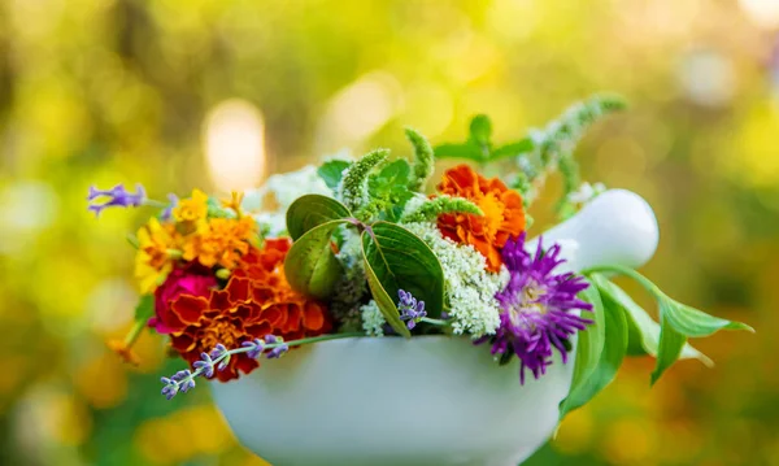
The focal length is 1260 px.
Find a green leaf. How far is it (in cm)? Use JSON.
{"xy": [587, 352], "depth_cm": 41.5}
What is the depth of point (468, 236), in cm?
40.9
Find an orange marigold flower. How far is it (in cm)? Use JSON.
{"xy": [246, 310], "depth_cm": 41.4}
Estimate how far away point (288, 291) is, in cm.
42.1
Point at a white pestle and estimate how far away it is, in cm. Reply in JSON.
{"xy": [606, 233], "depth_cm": 44.6}
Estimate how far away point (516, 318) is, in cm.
40.1
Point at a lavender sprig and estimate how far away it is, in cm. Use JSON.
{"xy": [225, 356], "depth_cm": 39.2}
